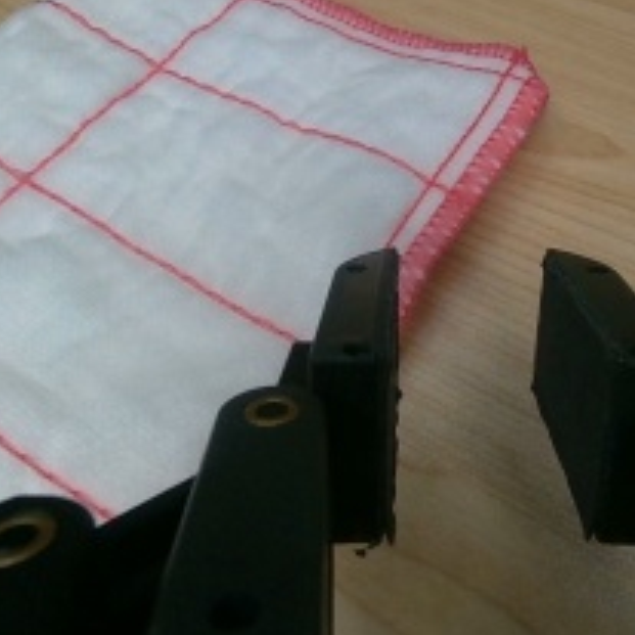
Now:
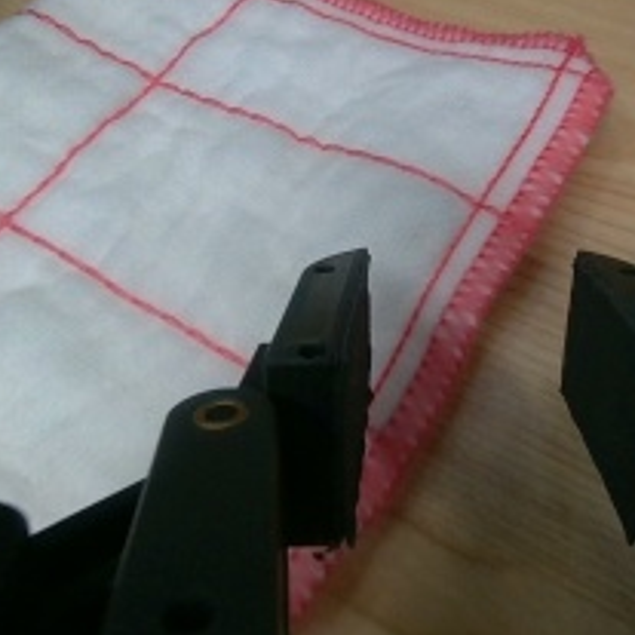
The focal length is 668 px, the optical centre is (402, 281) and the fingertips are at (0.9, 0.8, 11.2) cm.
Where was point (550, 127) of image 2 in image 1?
[493, 121]
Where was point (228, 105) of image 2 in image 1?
[222, 91]
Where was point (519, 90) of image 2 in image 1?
[471, 90]
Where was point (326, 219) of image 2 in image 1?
[303, 189]
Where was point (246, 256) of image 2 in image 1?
[234, 217]
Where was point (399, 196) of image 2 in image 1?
[364, 173]
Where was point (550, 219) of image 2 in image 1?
[489, 198]
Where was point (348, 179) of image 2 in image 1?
[322, 157]
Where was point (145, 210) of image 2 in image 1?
[148, 176]
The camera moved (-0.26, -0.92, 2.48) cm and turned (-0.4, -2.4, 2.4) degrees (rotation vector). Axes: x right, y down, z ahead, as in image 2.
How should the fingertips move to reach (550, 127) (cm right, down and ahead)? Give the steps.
In image 1: (493, 121)
Lens distortion: small
Without the rotation = (493, 121) rotated by (0.4, 2.4, -2.4) degrees = (515, 111)
Parallax in x = 515 − 550 = -35 px
Pixels from centre = 515 − 402 = 113 px
Depth = (focal length × move right − pixels from centre × move ahead) / parallax = (668 × (-0.26) − 113 × 2.48) / (-35) = (-173.68 − 280.24) / (-35) = -453.92 / (-35) = 13.0 cm
Right of the camera = (x − centre x) × depth / focal length = (550 − 402) × 13.0 / 668 = 2.9 cm
Down from the camera = (y − centre y) × depth / focal length = (127 − 281) × 13.0 / 668 = -3.0 cm
From the fingertips = (right, down, depth) − fingertips = (2.9, -3.0, 13.0) − (0.9, 0.8, 11.2) = (2.0, -3.8, 1.8) cm
Would closing now pinch that exact spot? no
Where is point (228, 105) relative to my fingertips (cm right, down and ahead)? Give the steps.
In image 1: (222, 91)
Lens distortion: small
Without the rotation = (222, 91) rotated by (0.4, 2.4, -2.4) degrees = (244, 95)
Parallax in x = 244 − 228 = 16 px
Pixels from centre = 244 − 402 = -158 px
Depth = (focal length × move right − pixels from centre × move ahead) / parallax = (668 × (-0.26) − (-158) × 2.48) / 16 = (-173.68 − (-391.84)) / 16 = 218.16 / 16 = 13.6 cm
Right of the camera = (x − centre x) × depth / focal length = (228 − 402) × 13.6 / 668 = -3.5 cm
Down from the camera = (y − centre y) × depth / focal length = (105 − 281) × 13.6 / 668 = -3.6 cm
From the fingertips = (right, down, depth) − fingertips = (-3.5, -3.6, 13.6) − (0.9, 0.8, 11.2) = (-4.4, -4.4, 2.4) cm
Would closing now pinch that exact spot? no
